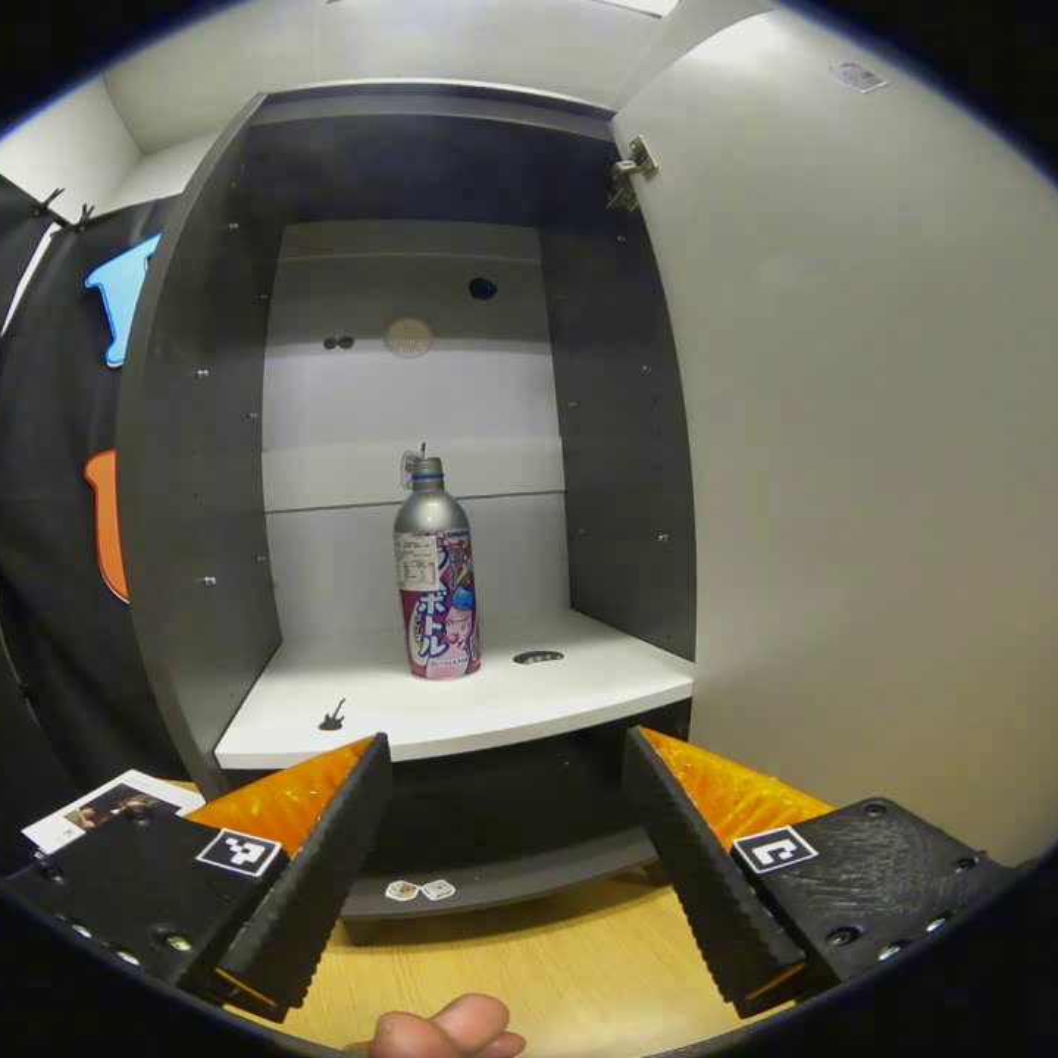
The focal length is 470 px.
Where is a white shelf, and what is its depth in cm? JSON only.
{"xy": [463, 703], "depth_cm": 30.8}
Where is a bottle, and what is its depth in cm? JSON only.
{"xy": [437, 573], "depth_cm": 34.1}
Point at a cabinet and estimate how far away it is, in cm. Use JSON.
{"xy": [199, 485], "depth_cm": 26.3}
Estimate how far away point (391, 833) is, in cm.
36.8
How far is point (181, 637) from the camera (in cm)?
21.2
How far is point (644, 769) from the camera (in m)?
0.118
